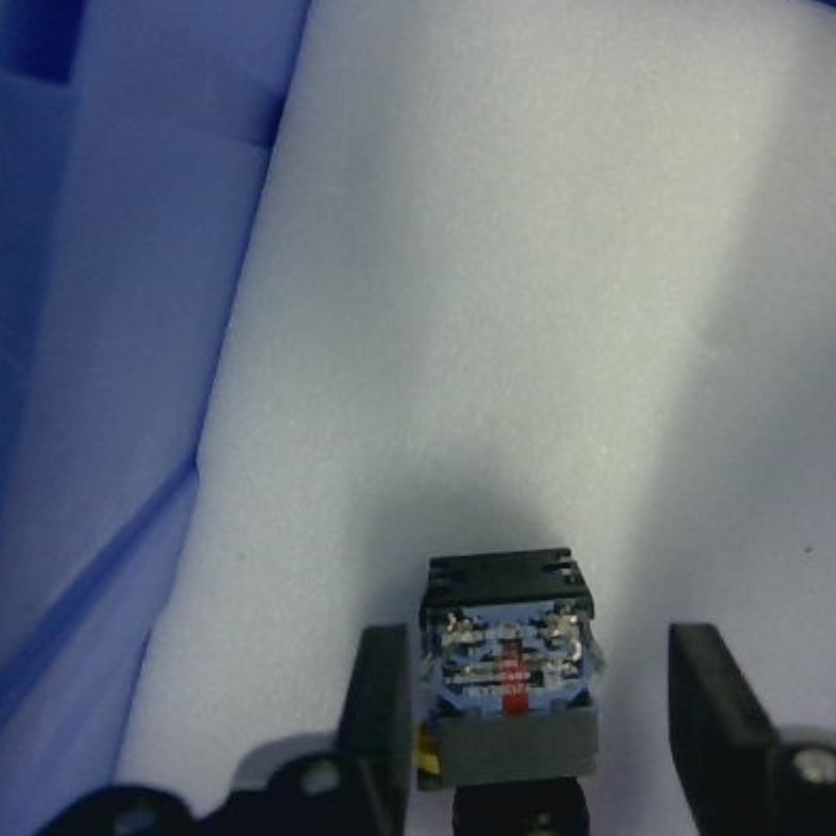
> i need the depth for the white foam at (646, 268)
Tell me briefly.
0.217 meters, roughly.
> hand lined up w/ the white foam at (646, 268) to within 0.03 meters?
nope
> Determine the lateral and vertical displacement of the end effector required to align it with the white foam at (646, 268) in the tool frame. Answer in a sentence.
It's 0.027 meters to the right and 0.065 meters up in the gripper's frame.
